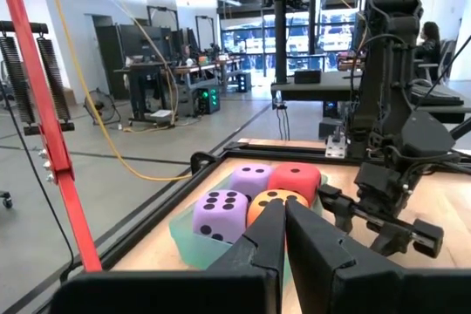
Could you work out the full three-part move from my fingertips to the teal tray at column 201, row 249, in centimeters? Just the number. Use signs: + is right and up and forward. -8.8, -19.2, 22.5
The distance from the gripper fingertips to the dice at column 221, row 208 is what, in centimeters? Just the number. 31.1
find the forward offset of the red die from the fingertips along the approach axis
(Unit: centimeters) Just the number. 33.1
Which way, and how far, should the hand shift sideways to be centered on the red die, in centimeters? Just the number. Positive means right. 5.3
